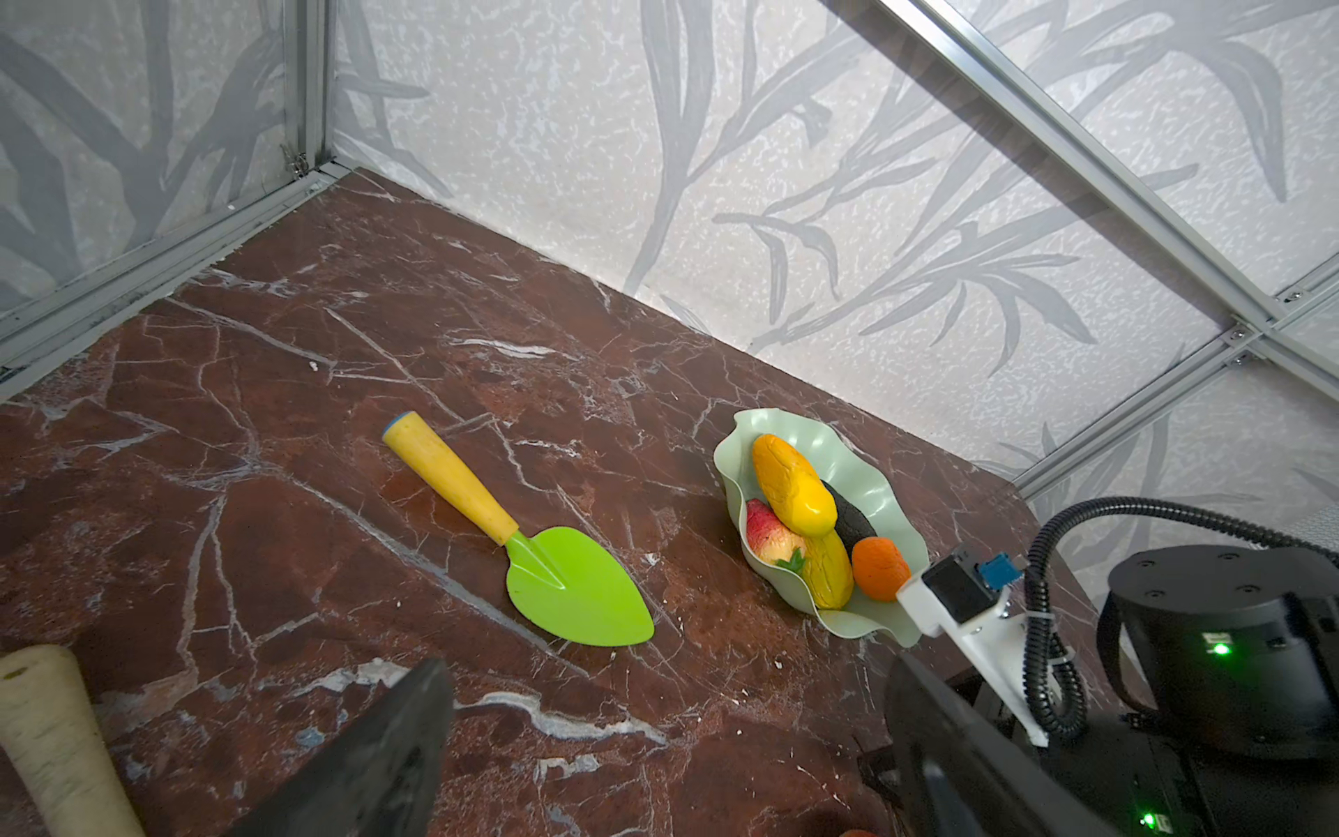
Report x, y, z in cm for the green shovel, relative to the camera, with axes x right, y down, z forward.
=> (-6.3, 11.1, 32.0)
